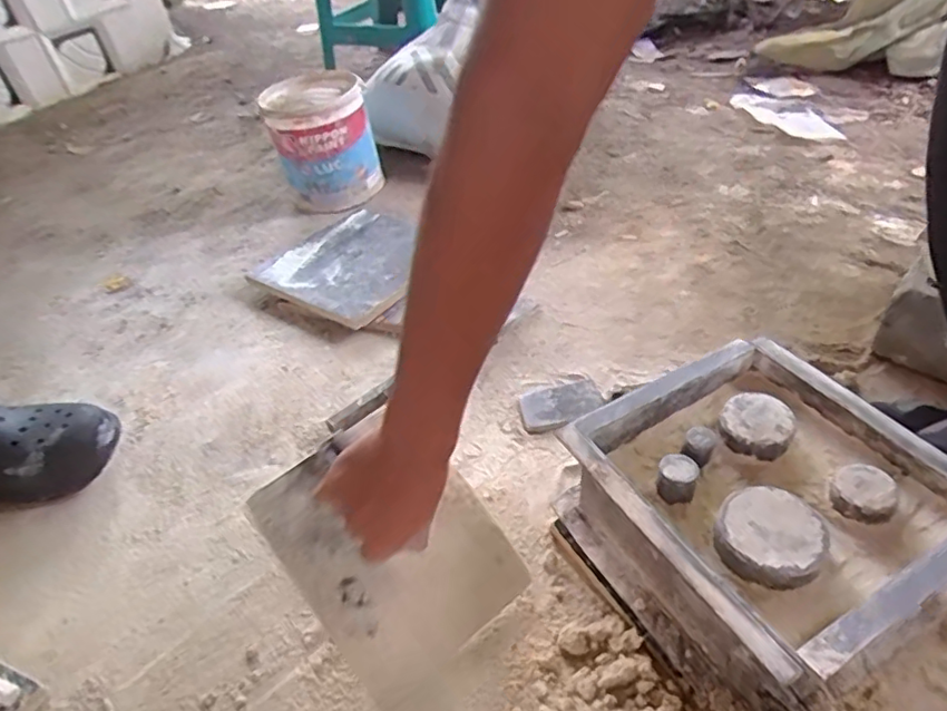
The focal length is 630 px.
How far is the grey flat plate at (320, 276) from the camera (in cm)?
97.1
